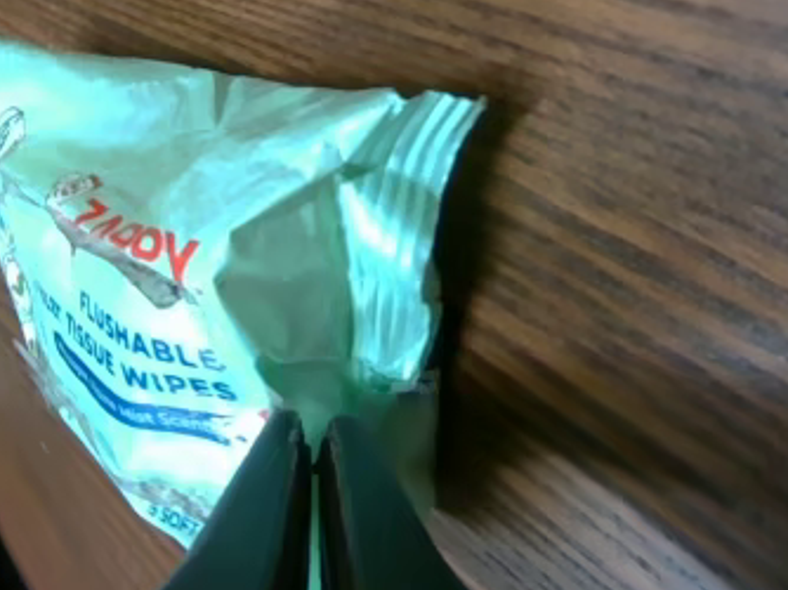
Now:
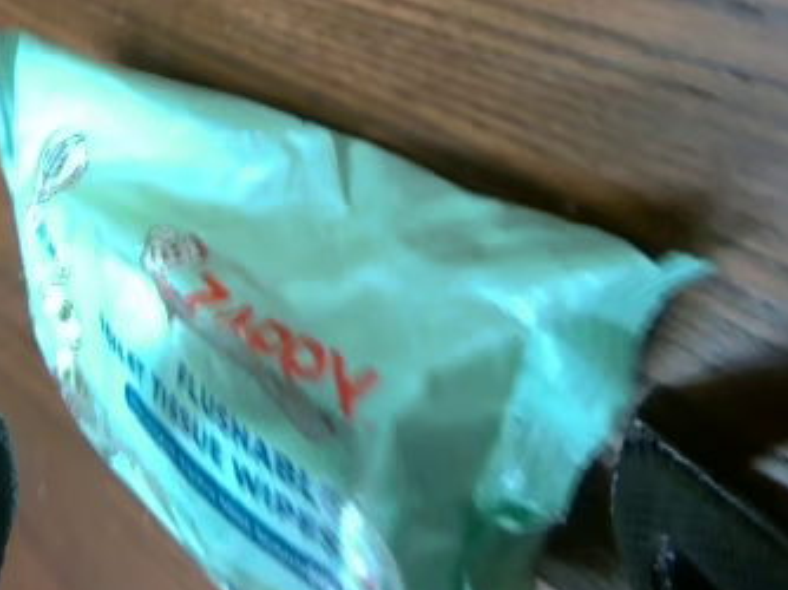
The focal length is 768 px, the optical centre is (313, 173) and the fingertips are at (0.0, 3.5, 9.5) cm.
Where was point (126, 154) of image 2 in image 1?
[52, 121]
